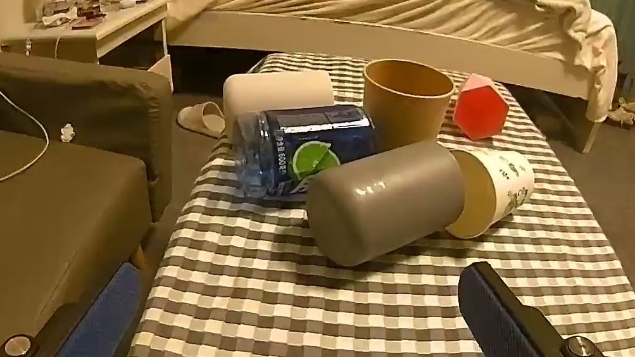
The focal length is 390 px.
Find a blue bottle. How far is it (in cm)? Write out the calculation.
Pixel: (282, 149)
Edges: (234, 159), (376, 147)
Size in the image = sqrt((376 - 234)^2 + (159 - 147)^2) = 143 px
True size: about 11.5 cm
Depth = focal length * true size / size in the image = 390 * 11.5 / 143 = 31.4 cm
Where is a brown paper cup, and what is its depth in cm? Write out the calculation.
Pixel: (401, 115)
Edges: (363, 105), (447, 105)
Size in the image = 447 - 363 = 84 px
True size: about 7.5 cm
Depth = focal length * true size / size in the image = 390 * 7.5 / 84 = 34.8 cm
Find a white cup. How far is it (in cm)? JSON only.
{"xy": [496, 178], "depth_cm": 26.4}
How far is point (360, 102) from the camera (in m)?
0.484
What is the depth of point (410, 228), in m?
0.254
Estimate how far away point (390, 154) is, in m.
0.274
